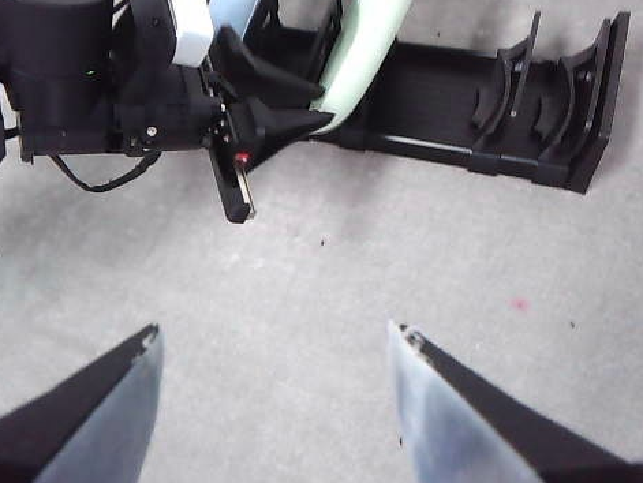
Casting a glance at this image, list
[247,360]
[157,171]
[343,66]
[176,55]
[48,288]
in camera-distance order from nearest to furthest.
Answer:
[176,55]
[343,66]
[247,360]
[48,288]
[157,171]

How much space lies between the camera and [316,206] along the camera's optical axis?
1.733 feet

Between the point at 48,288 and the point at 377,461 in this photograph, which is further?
the point at 48,288

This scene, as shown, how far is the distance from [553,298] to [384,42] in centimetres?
22.4

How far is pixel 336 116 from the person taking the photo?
17.17 inches

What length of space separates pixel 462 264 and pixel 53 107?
31.6cm

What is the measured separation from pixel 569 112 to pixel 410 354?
43.9 cm

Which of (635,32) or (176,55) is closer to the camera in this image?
(176,55)

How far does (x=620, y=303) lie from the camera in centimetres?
45.9

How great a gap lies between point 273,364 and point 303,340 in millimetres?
30

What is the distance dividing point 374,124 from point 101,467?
479mm

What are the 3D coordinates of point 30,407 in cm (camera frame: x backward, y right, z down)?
(-8.9, -4.3, 2.4)

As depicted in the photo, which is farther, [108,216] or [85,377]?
[108,216]

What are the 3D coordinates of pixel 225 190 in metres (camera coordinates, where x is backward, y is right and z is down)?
(-0.379, -0.059, -0.032)

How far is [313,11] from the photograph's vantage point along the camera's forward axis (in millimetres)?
624

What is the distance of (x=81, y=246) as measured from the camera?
1.778 feet

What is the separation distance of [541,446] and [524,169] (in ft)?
1.455

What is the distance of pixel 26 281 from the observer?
53.4 centimetres

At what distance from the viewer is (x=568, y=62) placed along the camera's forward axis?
1.703ft

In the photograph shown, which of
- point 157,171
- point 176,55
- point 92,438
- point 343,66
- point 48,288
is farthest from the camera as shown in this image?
point 157,171

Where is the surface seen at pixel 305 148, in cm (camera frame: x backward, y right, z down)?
(-55.5, -1.5, -8.5)

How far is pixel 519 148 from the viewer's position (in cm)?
51.0

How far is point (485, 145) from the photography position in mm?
506
